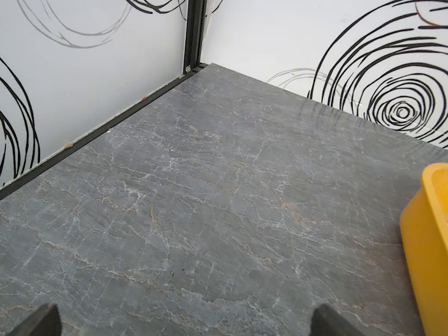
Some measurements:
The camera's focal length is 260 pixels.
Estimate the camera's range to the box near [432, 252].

Measured from the camera, the box near [432, 252] is 22.9 cm away.

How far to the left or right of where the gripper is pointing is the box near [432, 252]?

To be in line with the box near [432, 252], the fingertips should slide 21.4 cm right.

